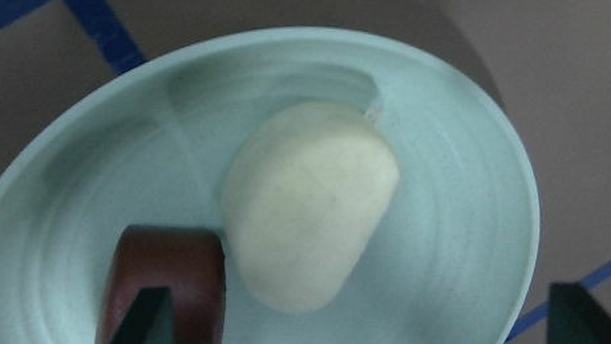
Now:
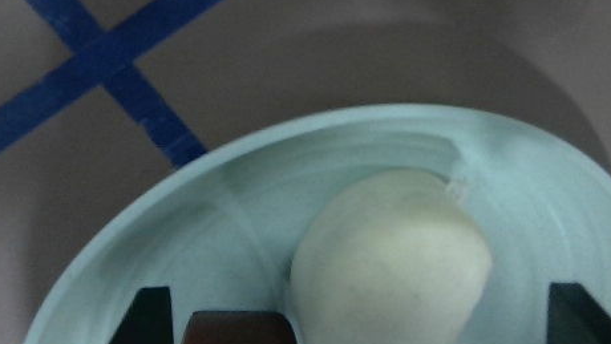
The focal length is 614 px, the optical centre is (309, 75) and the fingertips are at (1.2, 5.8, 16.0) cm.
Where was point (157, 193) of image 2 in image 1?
[106, 91]
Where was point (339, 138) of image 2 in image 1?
[274, 65]
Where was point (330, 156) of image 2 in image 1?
[264, 83]
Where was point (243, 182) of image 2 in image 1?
[184, 101]
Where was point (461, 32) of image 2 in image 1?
out of view
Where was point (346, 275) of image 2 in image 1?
[273, 177]
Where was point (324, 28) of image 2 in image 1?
out of view
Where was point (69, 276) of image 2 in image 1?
[15, 170]
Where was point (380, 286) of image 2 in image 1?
[302, 188]
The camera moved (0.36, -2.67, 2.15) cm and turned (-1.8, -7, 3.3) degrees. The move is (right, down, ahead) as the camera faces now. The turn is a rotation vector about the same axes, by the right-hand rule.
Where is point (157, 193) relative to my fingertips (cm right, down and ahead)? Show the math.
In image 1: (106, 91)
Lens distortion: small
Without the rotation = (106, 91) rotated by (1.8, 7, -3.3) degrees = (187, 81)
Shift in y = 81 - 193 = -112 px
Pixels from centre = 81 - 75 = 6 px
Depth = (focal length · move down - pixels from centre · move ahead) / shift = (614 · (-2.67) - 6 · 2.15) / (-112) = (-1639.38 - 12.9) / (-112) = -1652.28 / (-112) = 14.8 cm
Right of the camera = (x - centre x) · depth / focal length = (157 - 309) · 14.8 / 614 = -3.7 cm
Down from the camera = (y - centre y) · depth / focal length = (193 - 75) · 14.8 / 614 = 2.8 cm
From the fingertips = (right, down, depth) - fingertips = (-3.7, 2.8, 14.8) - (1.2, 5.8, 16.0) = (-4.9, -3.0, -1.2) cm
If I closed now, would that point be between the fingertips? no
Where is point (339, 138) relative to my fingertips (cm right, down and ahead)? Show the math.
In image 1: (274, 65)
Lens distortion: small
Without the rotation = (274, 65) rotated by (1.8, 7, -3.3) degrees = (348, 46)
Shift in y = 46 - 138 = -92 px
Pixels from centre = 46 - 75 = -29 px
Depth = (focal length · move down - pixels from centre · move ahead) / shift = (614 · (-2.67) - (-29) · 2.15) / (-92) = (-1639.38 - (-62.35)) / (-92) = -1577.03 / (-92) = 17.1 cm
Right of the camera = (x - centre x) · depth / focal length = (339 - 309) · 17.1 / 614 = 0.8 cm
Down from the camera = (y - centre y) · depth / focal length = (138 - 75) · 17.1 / 614 = 1.8 cm
From the fingertips = (right, down, depth) - fingertips = (0.8, 1.8, 17.1) - (1.2, 5.8, 16.0) = (-0.4, -4.0, 1.1) cm
If I closed now, would that point be between the fingertips? no
